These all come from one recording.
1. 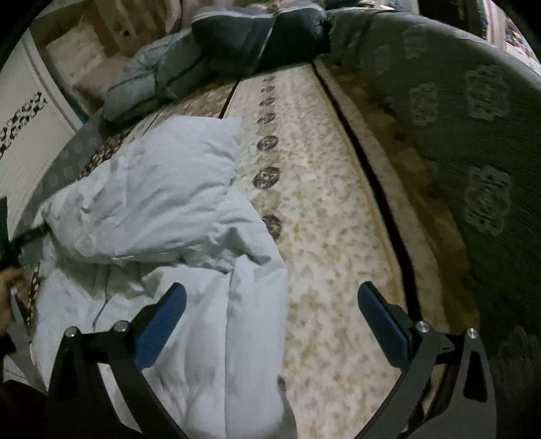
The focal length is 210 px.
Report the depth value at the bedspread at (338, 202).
~24.0 centimetres

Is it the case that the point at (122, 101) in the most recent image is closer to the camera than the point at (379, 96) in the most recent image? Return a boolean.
false

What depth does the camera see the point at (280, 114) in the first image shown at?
~37.2 centimetres

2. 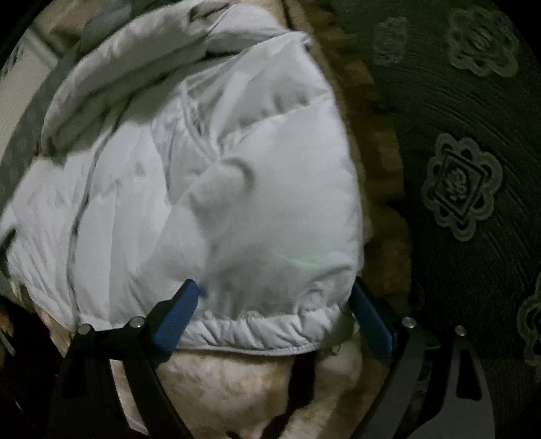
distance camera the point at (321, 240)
~9.8 centimetres

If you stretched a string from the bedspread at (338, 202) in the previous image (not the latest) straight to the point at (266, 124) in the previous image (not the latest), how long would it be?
~22.4 centimetres

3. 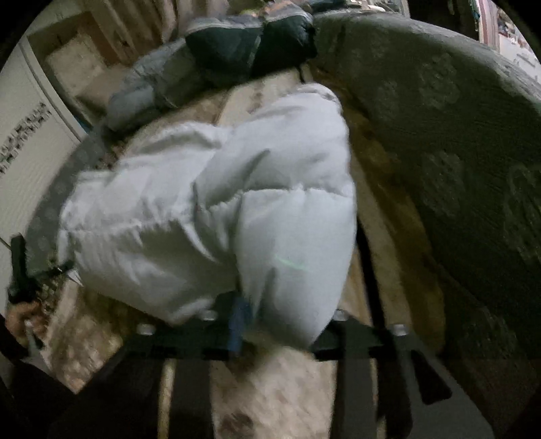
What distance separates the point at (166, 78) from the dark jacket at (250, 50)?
~53.1 centimetres

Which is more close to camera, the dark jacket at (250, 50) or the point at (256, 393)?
the point at (256, 393)

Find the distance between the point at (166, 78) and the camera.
~80.9 centimetres

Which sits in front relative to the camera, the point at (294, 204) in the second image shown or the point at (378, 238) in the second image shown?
the point at (294, 204) in the second image shown

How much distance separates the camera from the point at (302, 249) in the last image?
~9.4 centimetres

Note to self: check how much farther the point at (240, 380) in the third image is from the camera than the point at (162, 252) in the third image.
~4.9 centimetres

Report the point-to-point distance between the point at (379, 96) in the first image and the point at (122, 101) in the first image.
~126.8 centimetres

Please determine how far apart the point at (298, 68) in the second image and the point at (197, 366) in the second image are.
~22.4 centimetres

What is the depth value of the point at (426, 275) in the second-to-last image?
~12.2 centimetres

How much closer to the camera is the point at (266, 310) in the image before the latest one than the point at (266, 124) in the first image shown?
26.0 centimetres

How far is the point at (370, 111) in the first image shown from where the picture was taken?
~31.0 centimetres

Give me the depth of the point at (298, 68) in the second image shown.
~11.6 centimetres

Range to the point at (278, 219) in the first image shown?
~24.7 centimetres

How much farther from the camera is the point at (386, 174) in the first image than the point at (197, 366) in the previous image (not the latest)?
12.2 centimetres

